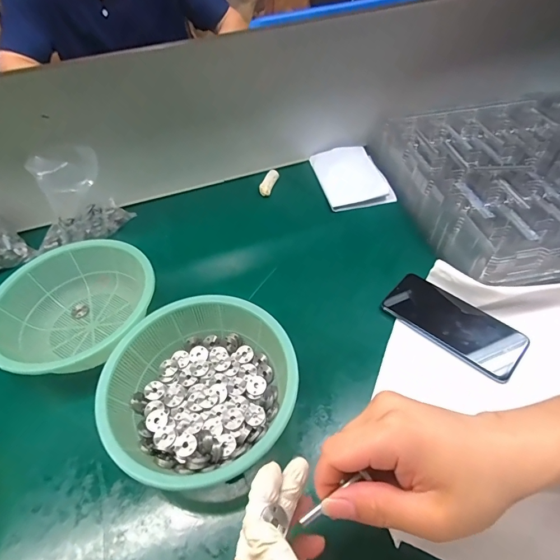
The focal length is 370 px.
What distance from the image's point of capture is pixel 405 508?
0.211m

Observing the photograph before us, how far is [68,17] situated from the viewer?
0.938m

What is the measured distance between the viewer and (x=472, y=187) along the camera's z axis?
0.539 m

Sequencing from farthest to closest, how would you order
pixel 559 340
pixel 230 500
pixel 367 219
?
pixel 367 219, pixel 559 340, pixel 230 500

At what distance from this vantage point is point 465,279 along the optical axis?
0.448m

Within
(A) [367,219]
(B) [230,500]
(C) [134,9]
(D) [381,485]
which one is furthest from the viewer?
(C) [134,9]

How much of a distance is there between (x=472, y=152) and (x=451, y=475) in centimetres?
54.8

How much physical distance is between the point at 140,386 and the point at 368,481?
0.875 ft

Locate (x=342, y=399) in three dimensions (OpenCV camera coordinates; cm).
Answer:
(6.7, 12.8, 39.9)

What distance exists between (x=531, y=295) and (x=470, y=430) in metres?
0.290

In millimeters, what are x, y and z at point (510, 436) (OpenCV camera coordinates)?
(143, 97, 231)

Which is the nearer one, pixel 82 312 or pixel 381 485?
pixel 381 485

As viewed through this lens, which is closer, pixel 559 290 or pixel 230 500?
pixel 230 500

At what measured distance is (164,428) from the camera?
1.197 ft

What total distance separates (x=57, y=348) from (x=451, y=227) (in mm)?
523

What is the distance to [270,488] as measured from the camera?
23.9 cm

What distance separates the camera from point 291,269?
0.523 metres

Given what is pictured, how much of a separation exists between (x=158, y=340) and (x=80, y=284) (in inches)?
7.00

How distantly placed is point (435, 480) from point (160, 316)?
0.304 m

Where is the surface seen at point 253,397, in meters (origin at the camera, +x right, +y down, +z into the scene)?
(-0.029, 0.125, 0.393)

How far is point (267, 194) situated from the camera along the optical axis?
632mm

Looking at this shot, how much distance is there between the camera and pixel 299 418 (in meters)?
0.377
